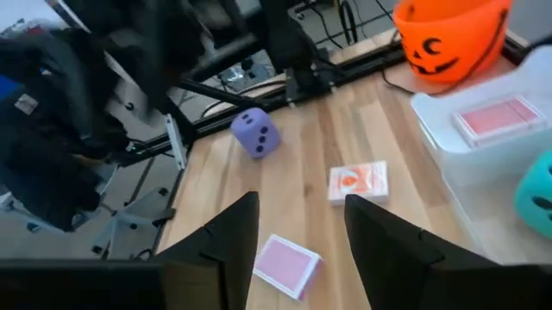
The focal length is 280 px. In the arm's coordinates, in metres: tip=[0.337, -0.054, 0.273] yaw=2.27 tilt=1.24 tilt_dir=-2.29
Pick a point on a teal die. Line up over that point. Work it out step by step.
Teal die: at (533, 192)
Going straight down, the gripper lands: below the image
Gap right in the image ≈ 0.172 m
Gap up in the image ≈ 0.116 m
Image right, in the arm's axes = (cos(yaw), sin(yaw)) = (cos(2.27), sin(2.27)) = (-0.644, 0.765)
Image up, in the arm's axes = (-sin(yaw), cos(yaw)) = (-0.765, -0.644)
Move = gap right * image right + gap up * image up = 0.172 * (-0.644, 0.765) + 0.116 * (-0.765, -0.644) = (-0.200, 0.057) m
New position = tip + move = (0.337, -0.054) + (-0.200, 0.057) = (0.137, 0.003) m
Distance to move = sqrt((-0.200)^2 + 0.057^2) = 0.208 m
Already lined up (within 0.02 m)? 0.208 >= 0.02, so no
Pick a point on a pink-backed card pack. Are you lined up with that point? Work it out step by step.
Pink-backed card pack: at (286, 263)
Going straight down, the gripper lands: below the image
Gap right in the image ≈ -0.118 m
Gap up in the image ≈ 0.132 m
Image right, in the arm's axes = (cos(yaw), sin(yaw)) = (cos(2.27), sin(2.27)) = (-0.644, 0.765)
Image up, in the arm's axes = (-sin(yaw), cos(yaw)) = (-0.765, -0.644)
Move = gap right * image right + gap up * image up = -0.118 * (-0.644, 0.765) + 0.132 * (-0.765, -0.644) = (-0.025, -0.175) m
New position = tip + move = (0.337, -0.054) + (-0.025, -0.175) = (0.312, -0.229) m
Distance to move = sqrt((-0.025)^2 + (-0.175)^2) = 0.177 m
Lined up (within 0.02 m)? 0.177 >= 0.02, so no
